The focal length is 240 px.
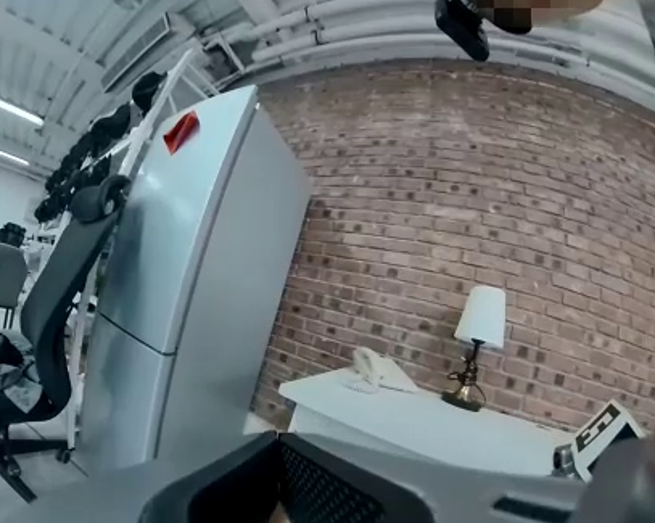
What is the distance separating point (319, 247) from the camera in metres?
1.124

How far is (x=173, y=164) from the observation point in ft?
2.268

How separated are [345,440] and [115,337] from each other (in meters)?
0.745

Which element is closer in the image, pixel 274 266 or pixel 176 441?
pixel 176 441

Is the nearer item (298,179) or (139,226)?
(139,226)

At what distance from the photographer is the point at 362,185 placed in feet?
3.801

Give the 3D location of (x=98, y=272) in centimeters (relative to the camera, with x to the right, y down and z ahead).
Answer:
(-88.2, -0.2, 70.0)

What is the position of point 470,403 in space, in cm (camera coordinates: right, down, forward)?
(45.6, 39.8, 63.1)

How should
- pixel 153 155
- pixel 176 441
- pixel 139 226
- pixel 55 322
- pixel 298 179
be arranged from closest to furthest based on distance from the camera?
pixel 55 322 → pixel 176 441 → pixel 139 226 → pixel 153 155 → pixel 298 179

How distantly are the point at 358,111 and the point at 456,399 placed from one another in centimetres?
141.7

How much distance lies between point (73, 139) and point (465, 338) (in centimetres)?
560.4

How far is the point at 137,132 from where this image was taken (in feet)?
2.664

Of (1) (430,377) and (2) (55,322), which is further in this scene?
(1) (430,377)

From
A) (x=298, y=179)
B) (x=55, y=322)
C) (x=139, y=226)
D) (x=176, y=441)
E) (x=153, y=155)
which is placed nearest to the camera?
(x=55, y=322)

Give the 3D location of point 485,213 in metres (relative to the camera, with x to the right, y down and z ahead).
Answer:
(0.635, -0.212, 0.956)

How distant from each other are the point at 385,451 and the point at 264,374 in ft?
2.624

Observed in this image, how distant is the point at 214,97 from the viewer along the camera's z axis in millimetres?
733

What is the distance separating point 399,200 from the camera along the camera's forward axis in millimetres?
1080

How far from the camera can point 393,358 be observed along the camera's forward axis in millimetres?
876

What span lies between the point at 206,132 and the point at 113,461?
3.719 feet

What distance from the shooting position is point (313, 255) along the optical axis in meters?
1.121

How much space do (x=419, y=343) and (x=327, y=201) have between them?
0.744 meters

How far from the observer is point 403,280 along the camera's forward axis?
0.966 metres
